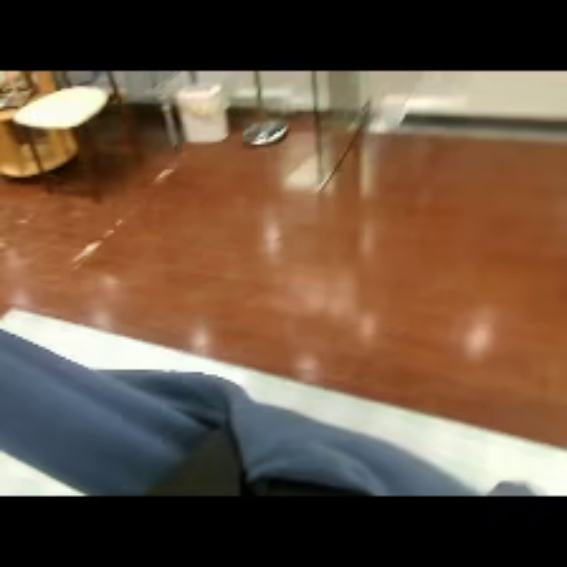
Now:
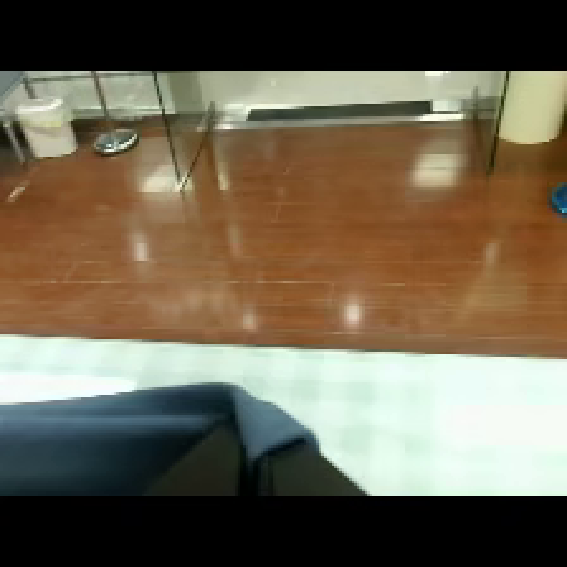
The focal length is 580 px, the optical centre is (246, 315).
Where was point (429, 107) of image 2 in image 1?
out of view
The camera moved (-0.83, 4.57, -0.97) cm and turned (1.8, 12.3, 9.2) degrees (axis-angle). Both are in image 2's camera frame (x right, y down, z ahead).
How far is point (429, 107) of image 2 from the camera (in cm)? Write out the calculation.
Same point in image 1: out of view, so can't triangulate
Depth by eye ≈ 147.2 cm
